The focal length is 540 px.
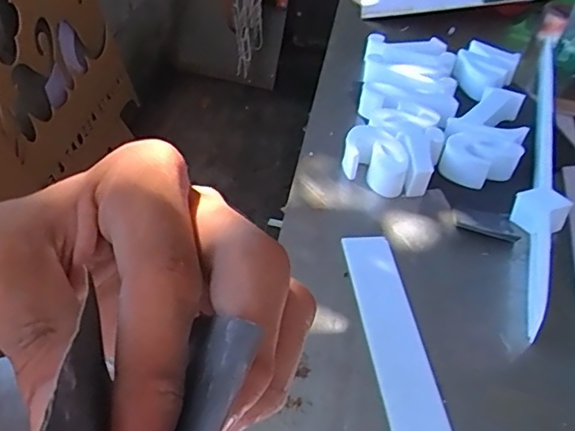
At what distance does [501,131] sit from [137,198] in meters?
0.643

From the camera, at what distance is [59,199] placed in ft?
0.499

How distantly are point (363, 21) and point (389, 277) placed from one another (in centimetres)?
60.6

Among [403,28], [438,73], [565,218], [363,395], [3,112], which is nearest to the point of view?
[363,395]

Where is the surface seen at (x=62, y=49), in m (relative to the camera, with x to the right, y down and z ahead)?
(-0.608, -0.448, 1.455)

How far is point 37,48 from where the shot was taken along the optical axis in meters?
1.293

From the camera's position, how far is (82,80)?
1.576m

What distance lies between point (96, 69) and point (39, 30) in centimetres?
33.9

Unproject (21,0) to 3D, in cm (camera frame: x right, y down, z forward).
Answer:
(-59.9, -48.6, 121.7)

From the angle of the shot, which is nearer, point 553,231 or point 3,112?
point 553,231

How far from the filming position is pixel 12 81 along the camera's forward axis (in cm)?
118.4

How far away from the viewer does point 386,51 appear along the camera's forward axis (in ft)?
2.750

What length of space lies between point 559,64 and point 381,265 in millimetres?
577

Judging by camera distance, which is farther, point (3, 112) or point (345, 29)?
point (3, 112)

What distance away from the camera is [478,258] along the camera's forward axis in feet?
1.923

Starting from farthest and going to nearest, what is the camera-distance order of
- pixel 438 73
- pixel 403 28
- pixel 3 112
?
pixel 3 112
pixel 403 28
pixel 438 73

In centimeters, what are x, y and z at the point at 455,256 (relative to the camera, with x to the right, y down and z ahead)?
(18.3, 4.5, 58.8)

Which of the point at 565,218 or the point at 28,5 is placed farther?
the point at 28,5

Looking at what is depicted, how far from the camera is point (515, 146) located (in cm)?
66.6

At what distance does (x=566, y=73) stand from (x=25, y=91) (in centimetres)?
112.3

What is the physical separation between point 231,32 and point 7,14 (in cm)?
110.1

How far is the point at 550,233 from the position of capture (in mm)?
607

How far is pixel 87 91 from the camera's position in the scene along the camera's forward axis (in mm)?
1575
